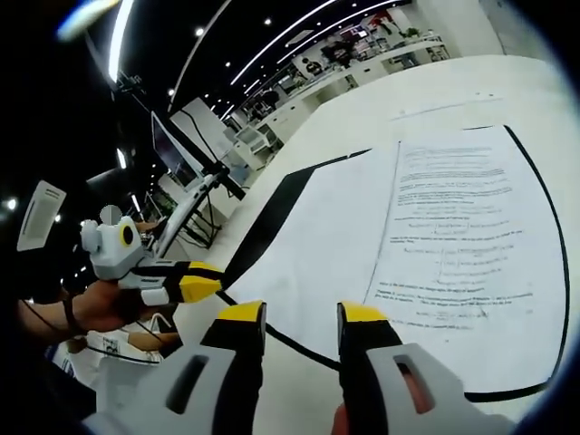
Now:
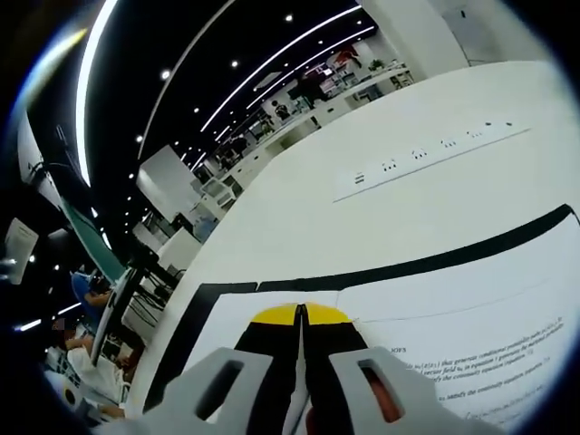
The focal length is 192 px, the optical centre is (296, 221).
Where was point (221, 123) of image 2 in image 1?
[251, 77]
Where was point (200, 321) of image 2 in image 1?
[298, 187]
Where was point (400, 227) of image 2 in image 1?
[423, 127]
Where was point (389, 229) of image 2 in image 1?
[418, 128]
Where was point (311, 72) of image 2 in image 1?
[345, 32]
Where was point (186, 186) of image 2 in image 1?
[218, 134]
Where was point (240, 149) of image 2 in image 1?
[272, 101]
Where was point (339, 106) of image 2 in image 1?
[375, 67]
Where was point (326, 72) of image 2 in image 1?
[361, 33]
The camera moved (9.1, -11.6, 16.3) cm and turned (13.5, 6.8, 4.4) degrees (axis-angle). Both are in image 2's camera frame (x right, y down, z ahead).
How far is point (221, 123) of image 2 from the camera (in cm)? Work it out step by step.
Match in image 1: (251, 77)
Lens distortion: too large to triangulate
Depth by eye ≈ 483.6 cm
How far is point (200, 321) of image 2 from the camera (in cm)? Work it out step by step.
Match in image 1: (298, 187)
Lens distortion: too large to triangulate
Depth by eye ≈ 21.7 cm
